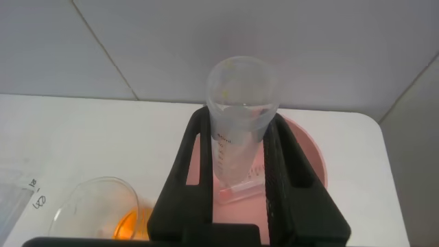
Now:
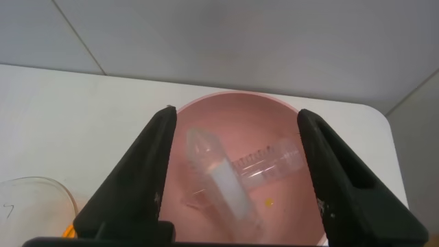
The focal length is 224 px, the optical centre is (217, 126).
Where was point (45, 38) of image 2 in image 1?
[93, 74]
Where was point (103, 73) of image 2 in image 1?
[136, 98]
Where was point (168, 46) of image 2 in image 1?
[189, 75]
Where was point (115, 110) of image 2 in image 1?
[148, 128]
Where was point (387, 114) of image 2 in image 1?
[380, 121]
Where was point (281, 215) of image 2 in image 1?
hidden
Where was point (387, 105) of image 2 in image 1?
[379, 112]
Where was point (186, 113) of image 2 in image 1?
hidden
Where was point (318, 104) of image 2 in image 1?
[318, 115]
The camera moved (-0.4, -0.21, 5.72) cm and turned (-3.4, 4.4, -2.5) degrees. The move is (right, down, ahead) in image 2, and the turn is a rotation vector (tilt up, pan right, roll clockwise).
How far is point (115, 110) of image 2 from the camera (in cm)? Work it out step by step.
In image 1: (148, 128)
Lens distortion: small
With the camera's turn undone = (148, 128) rotated by (3.4, -4.4, 2.5) degrees = (129, 111)
Shift in x = 129 - 115 = 14 px
Pixels from centre = 129 - 217 = -88 px
Depth = (focal length · move right - pixels from centre · move ahead) / shift = (224 · (-0.4) - (-88) · 5.72) / 14 = (-89.6 - (-503.36)) / 14 = 413.76 / 14 = 29.6 cm
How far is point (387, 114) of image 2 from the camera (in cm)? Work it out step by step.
In image 1: (380, 121)
Lens distortion: small
With the camera's turn undone = (380, 121) rotated by (3.4, -4.4, 2.5) degrees = (356, 115)
Shift in x = 356 - 387 = -31 px
Pixels from centre = 356 - 217 = 139 px
Depth = (focal length · move right - pixels from centre · move ahead) / shift = (224 · (-0.4) - 139 · 5.72) / (-31) = (-89.6 - 795.08) / (-31) = -884.68 / (-31) = 28.5 cm
